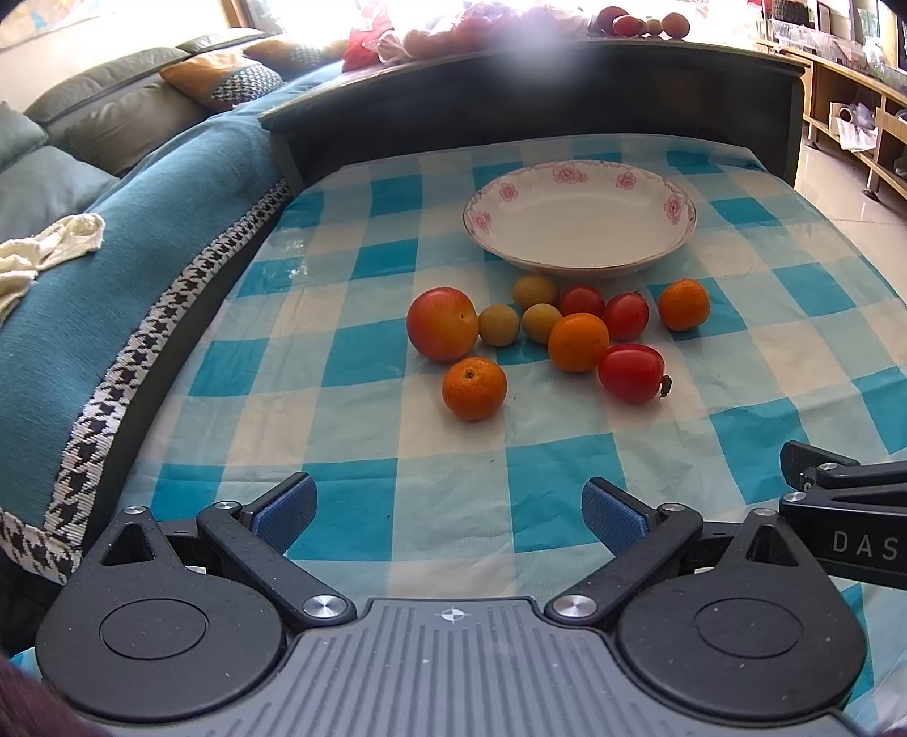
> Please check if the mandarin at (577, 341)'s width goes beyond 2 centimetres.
Yes.
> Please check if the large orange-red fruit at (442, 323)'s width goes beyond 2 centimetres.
Yes.
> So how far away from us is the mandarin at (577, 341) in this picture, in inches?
8.7
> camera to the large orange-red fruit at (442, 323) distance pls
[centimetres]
23.8
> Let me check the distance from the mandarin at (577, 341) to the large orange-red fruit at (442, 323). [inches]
3.0
